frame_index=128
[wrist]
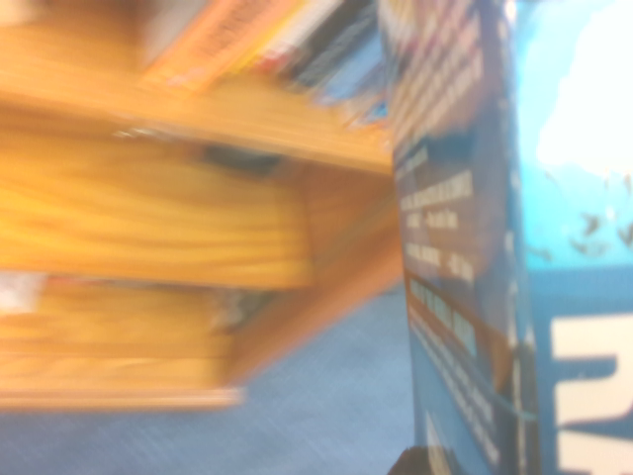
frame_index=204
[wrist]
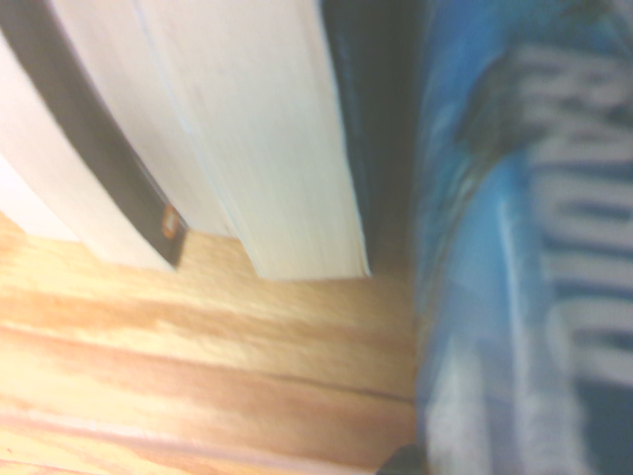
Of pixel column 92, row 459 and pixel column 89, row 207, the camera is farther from pixel column 92, row 459.
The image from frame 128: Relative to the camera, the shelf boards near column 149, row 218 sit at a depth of 29.0 in.
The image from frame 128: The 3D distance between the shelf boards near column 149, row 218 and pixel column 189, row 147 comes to 4.4 in.
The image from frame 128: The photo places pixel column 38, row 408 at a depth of 39.0 in.
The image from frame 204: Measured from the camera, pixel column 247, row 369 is 6.2 in away.
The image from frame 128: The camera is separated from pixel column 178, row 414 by 43.8 in.
